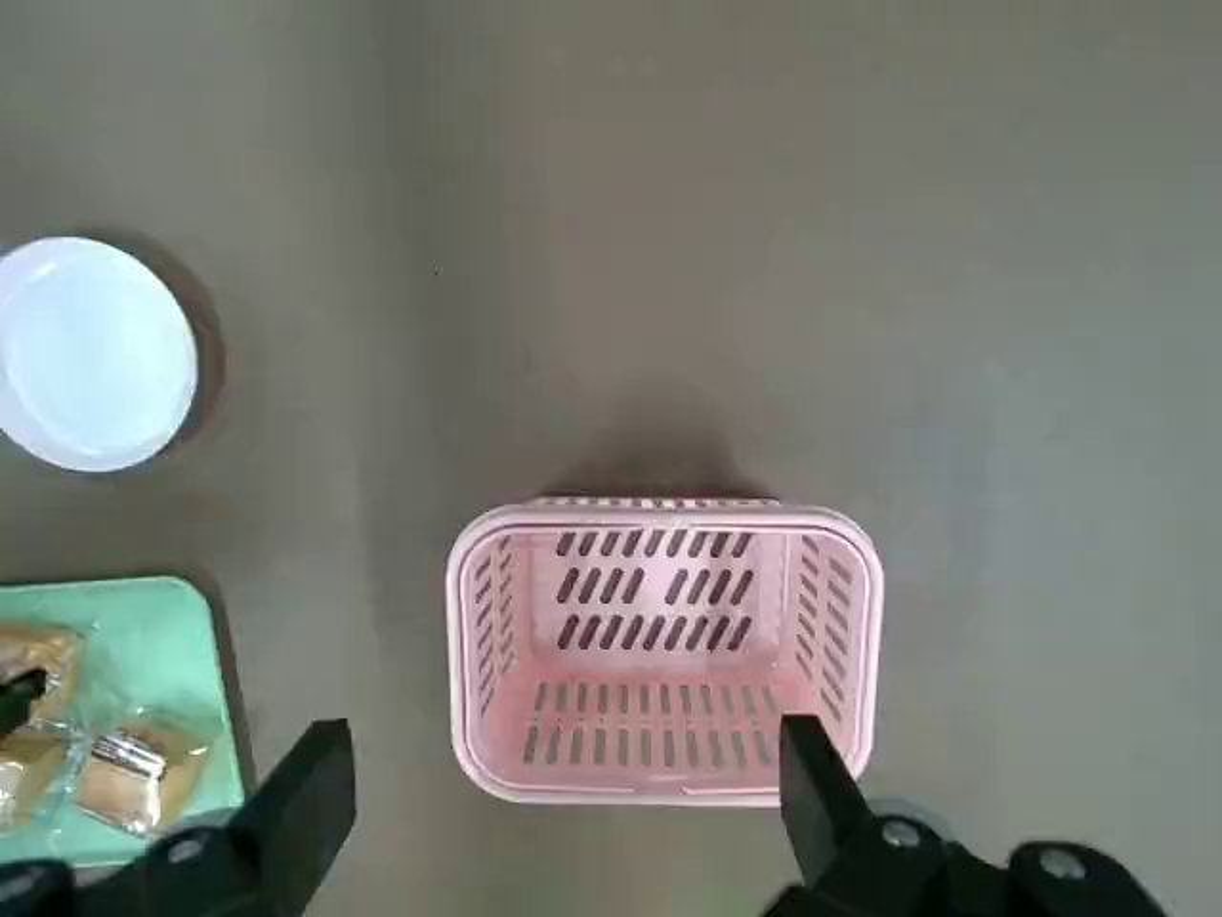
I need the width of the pink basket located at [638, 639]. Answer: 27.6 cm.
